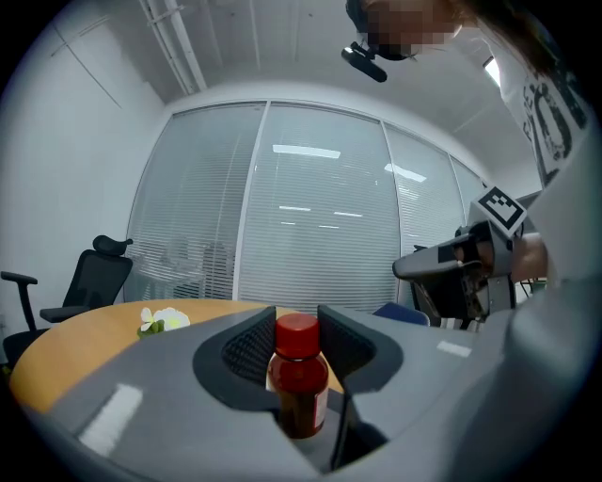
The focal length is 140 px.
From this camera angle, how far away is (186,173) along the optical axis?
0.862 meters

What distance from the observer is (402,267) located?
0.152 metres

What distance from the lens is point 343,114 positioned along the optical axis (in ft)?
3.466

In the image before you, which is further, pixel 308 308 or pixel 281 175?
pixel 281 175

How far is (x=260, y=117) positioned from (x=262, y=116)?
4.1 centimetres

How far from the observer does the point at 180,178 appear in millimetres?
853

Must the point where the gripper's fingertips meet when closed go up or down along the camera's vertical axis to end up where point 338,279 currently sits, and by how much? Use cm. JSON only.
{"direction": "down", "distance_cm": 20.2}

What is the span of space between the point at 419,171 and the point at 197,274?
2038mm

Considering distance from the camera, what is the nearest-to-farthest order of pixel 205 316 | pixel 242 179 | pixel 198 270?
pixel 205 316, pixel 198 270, pixel 242 179

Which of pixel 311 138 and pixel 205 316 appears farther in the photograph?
pixel 311 138

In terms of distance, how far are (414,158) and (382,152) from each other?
41.8cm

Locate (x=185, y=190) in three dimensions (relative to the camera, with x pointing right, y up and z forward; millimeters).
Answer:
(-820, 354, 847)

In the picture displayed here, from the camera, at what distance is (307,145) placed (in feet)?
3.172

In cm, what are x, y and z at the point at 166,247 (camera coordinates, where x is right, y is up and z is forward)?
(-92.3, -5.9, 78.7)

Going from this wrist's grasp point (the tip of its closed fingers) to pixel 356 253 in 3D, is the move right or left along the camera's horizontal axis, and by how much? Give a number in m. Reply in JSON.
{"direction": "right", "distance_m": 0.376}

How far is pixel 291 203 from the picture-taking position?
2.943 feet

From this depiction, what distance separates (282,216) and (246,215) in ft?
0.748

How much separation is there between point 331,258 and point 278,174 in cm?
66.3

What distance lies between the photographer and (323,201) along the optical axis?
91.5cm

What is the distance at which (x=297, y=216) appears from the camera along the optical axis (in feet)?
2.920

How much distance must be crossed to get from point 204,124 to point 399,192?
1.794 m

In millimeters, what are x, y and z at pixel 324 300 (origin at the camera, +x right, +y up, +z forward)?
(164, -386, 829)

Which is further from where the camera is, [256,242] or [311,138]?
[311,138]

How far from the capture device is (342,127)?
3.364ft

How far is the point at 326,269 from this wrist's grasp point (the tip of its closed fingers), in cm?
78.1

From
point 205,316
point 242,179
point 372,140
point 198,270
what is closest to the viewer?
point 205,316

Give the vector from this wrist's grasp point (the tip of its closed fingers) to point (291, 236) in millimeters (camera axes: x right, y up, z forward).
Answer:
(-49, 66, 760)
